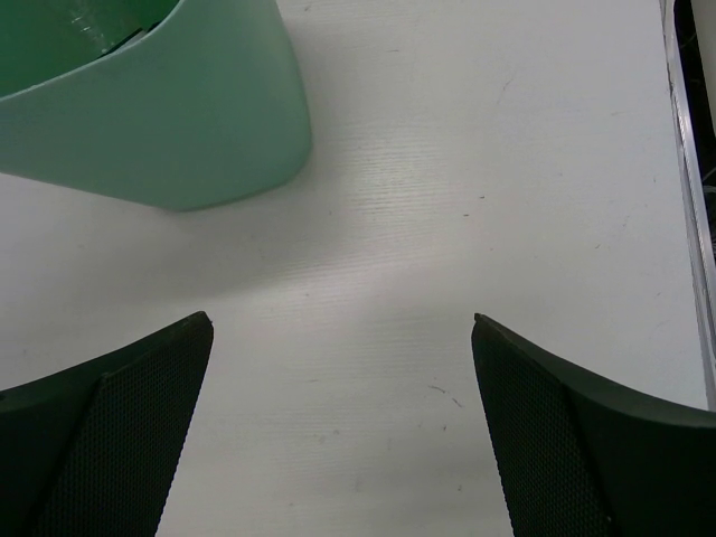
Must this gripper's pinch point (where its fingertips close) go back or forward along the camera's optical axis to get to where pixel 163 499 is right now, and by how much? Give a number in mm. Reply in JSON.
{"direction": "back", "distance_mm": 34}

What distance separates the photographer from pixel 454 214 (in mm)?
404

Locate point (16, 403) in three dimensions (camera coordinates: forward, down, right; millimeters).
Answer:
(75, 22, -59)

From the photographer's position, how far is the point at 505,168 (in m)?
0.402

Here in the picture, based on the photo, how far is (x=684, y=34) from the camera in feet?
1.326

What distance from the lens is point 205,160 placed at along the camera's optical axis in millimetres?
295

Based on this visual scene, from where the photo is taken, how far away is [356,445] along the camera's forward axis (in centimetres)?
40.6

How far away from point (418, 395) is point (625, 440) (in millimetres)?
349

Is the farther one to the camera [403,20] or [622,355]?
[403,20]

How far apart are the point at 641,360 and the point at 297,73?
0.402 metres

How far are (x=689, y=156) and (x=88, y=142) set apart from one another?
0.473 meters

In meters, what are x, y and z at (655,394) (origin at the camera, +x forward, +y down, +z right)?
(0.382, 0.105, 0.262)

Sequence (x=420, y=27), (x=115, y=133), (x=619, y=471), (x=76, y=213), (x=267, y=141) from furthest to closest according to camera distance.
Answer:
1. (x=76, y=213)
2. (x=420, y=27)
3. (x=267, y=141)
4. (x=115, y=133)
5. (x=619, y=471)

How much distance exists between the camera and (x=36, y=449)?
71 mm

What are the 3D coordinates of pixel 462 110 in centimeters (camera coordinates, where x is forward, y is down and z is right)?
(40.7, -15.4, 9.7)

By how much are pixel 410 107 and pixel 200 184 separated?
0.205 m

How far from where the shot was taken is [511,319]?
0.396m

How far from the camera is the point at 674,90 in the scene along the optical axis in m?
0.394

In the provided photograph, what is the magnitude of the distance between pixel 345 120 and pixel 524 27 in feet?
0.615

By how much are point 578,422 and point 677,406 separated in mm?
18

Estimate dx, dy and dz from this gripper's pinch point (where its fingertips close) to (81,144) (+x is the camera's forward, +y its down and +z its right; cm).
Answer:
(7.6, -8.4, -13.8)

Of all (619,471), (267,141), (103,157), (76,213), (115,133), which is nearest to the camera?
(619,471)

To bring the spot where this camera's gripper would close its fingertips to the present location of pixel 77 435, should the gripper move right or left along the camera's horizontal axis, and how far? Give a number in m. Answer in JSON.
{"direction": "left", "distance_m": 0.046}

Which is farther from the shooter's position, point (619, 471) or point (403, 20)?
point (403, 20)

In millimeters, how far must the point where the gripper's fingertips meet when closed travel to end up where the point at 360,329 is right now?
262

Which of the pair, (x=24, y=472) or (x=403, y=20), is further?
(x=403, y=20)

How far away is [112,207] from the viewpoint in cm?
43.8
